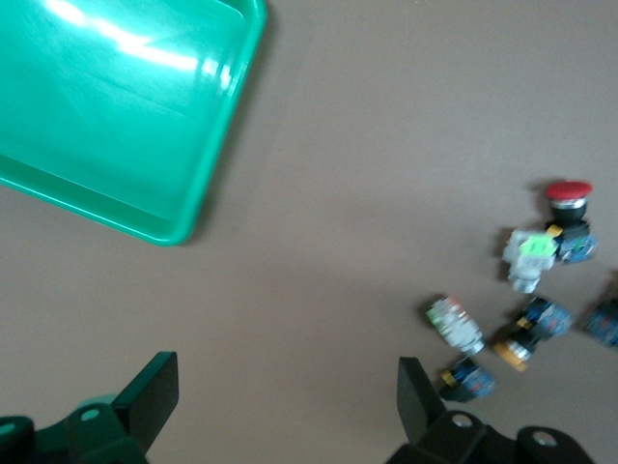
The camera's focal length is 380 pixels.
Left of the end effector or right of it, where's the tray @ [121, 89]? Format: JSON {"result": "left"}
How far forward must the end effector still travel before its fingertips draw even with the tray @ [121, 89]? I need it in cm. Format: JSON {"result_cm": 20.5}
